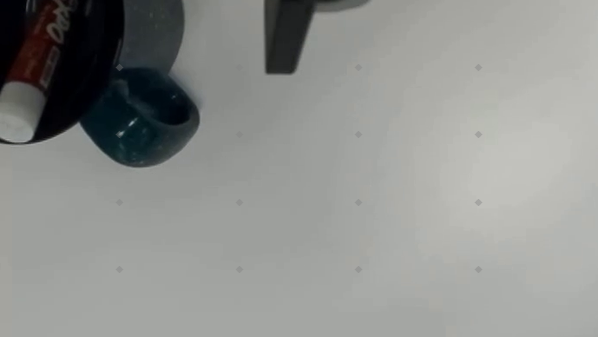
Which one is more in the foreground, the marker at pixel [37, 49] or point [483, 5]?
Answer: Closer: the marker at pixel [37, 49]
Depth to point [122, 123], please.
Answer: I'd say 10.3 inches.
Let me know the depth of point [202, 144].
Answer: That's 13.3 inches.
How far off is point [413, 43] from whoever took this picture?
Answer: Roughly 12.3 inches from the viewpoint.
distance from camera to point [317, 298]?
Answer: Point [317, 298] sits about 13.7 inches away.
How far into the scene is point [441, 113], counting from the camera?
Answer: The depth is 12.5 inches.
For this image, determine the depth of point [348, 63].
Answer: Approximately 12.5 inches.
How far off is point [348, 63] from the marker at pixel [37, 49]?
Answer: Best guess: 5.8 inches.
